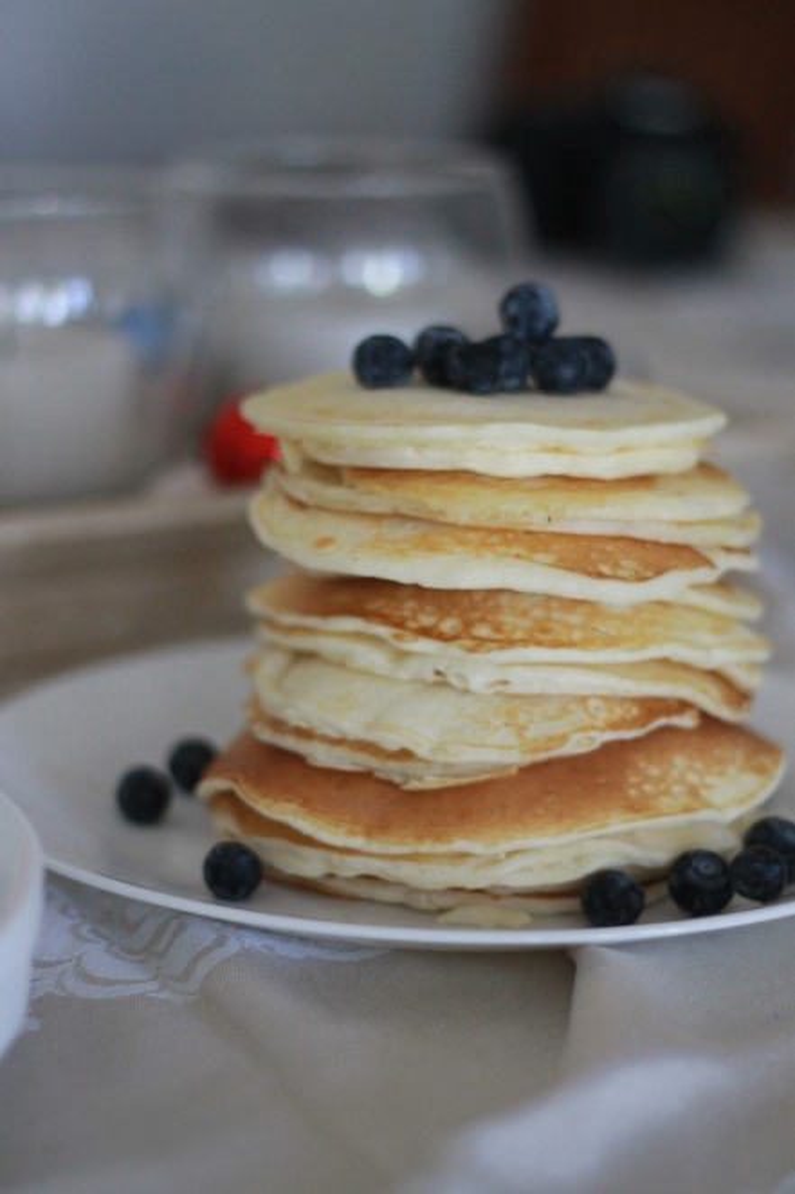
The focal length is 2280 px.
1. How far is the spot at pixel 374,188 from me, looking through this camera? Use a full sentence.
Measured from the camera, the spot at pixel 374,188 is 82.9 centimetres away.
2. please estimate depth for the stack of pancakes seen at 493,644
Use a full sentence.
The depth of the stack of pancakes seen at 493,644 is 52.2 centimetres.
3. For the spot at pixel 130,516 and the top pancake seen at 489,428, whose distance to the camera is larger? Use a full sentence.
Given the spot at pixel 130,516 and the top pancake seen at 489,428, the farther one from the lens is the spot at pixel 130,516.
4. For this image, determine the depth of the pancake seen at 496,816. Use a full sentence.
The pancake seen at 496,816 appears at a camera distance of 51.9 centimetres.
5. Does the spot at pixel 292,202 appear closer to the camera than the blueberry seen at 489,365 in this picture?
no
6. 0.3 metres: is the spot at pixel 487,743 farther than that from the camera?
yes
